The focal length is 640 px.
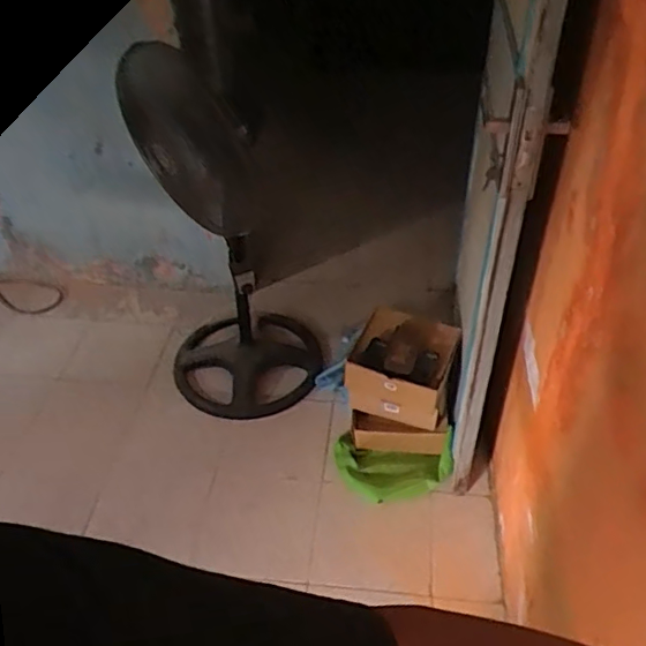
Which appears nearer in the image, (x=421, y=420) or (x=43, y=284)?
(x=421, y=420)

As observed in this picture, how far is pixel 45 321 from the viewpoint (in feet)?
7.583

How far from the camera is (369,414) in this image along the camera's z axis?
5.819ft

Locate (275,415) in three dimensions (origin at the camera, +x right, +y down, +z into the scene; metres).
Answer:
(-0.144, 0.279, 1.939)

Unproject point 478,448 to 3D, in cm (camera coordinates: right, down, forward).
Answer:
(40.2, 32.4, 167.1)

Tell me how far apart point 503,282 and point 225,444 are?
3.354 ft

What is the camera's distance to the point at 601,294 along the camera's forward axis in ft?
3.111

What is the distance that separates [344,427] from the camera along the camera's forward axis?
1838mm

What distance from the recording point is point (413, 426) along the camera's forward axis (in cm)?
174.2

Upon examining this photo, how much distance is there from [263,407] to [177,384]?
32.0 centimetres

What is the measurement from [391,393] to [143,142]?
2.860 feet

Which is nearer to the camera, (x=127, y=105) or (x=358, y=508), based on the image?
(x=127, y=105)

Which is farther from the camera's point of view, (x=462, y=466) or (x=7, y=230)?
(x=7, y=230)

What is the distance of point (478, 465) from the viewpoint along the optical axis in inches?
68.47

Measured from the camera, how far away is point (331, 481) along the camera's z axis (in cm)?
179.5

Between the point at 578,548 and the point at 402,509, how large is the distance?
802mm

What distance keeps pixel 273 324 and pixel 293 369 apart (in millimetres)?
247

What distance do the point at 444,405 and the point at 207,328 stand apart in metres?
0.853

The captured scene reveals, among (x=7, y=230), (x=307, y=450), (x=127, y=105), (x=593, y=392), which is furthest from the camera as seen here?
(x=7, y=230)

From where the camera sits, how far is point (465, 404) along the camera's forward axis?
63.49 inches

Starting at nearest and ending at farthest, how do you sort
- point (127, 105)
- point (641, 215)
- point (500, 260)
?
point (641, 215) → point (500, 260) → point (127, 105)

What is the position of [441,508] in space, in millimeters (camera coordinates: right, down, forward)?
(315, 493, 1717)

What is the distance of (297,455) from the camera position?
6.072 ft
